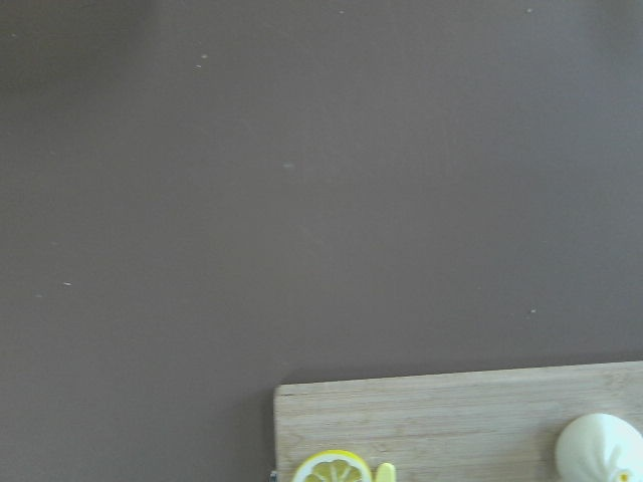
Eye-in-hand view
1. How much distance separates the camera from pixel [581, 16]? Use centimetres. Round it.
33 cm.
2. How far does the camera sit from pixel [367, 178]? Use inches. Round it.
13 in.
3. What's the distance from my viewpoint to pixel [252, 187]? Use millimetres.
333 mm.
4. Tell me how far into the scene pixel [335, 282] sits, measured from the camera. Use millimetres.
342 mm.
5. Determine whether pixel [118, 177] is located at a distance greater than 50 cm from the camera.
Nope.
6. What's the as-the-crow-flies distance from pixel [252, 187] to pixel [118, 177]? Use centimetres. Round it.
9 cm.
